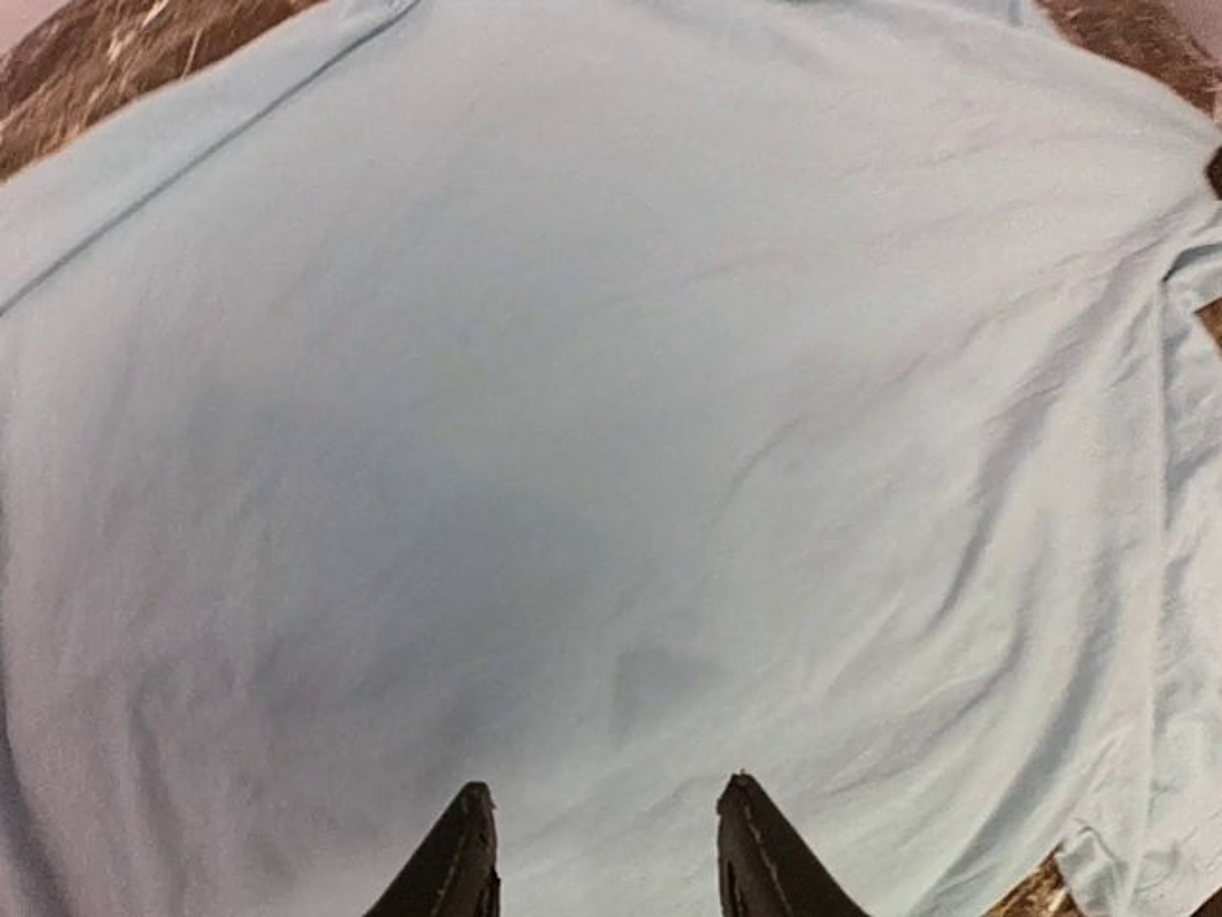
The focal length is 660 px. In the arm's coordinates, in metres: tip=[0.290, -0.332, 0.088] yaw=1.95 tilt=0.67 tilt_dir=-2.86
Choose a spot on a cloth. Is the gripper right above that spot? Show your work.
Cloth: pixel (596, 405)
Where the gripper would land: (589, 738)
Gap right in the picture ≈ 0.003 m
Gap up in the picture ≈ 0.088 m
Picture right, in the arm's axes = (cos(yaw), sin(yaw)) = (cos(1.95), sin(1.95)) = (-0.370, 0.929)
Picture up, in the arm's axes = (-sin(yaw), cos(yaw)) = (-0.929, -0.370)
Move = gap right · picture right + gap up · picture up = 0.003 · (-0.370, 0.929) + 0.088 · (-0.929, -0.370) = (-0.083, -0.030) m
New position = tip + move = (0.290, -0.332) + (-0.083, -0.030) = (0.207, -0.362) m
Distance to move = √((-0.083)² + (-0.030)²) = 0.088 m
Lined up (within 0.02 m)? 0.088 ≥ 0.02, so no
